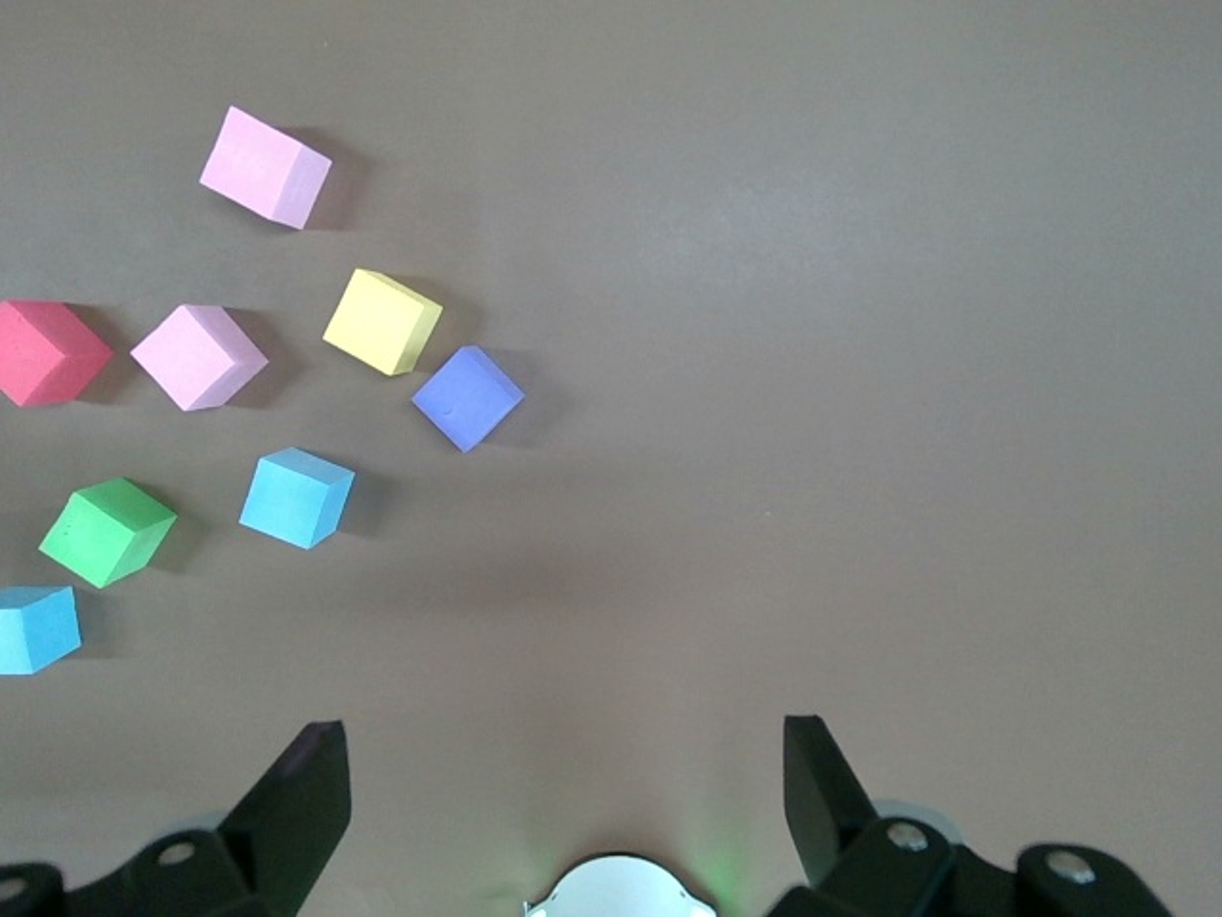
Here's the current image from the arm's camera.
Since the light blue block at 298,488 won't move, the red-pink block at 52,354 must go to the right in the image to meet it.
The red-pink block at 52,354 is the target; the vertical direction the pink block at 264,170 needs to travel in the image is down.
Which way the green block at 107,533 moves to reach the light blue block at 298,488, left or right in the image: right.
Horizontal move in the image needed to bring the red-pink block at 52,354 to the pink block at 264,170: right.
